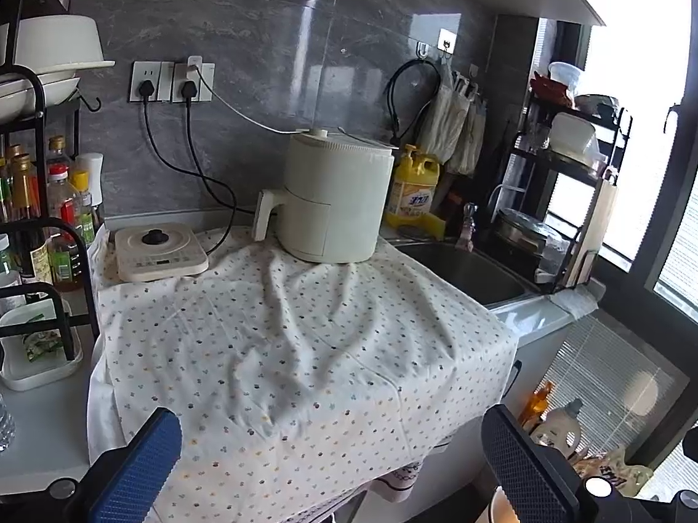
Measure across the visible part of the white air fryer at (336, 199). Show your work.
Actual span ~ 21.2 cm
Edges: (282, 188), (383, 209)
Span in the image = sqrt((383 - 282)**2 + (209 - 188)**2) = 103 px
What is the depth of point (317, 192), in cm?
70.4
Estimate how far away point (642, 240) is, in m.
0.79
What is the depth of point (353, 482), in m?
0.55
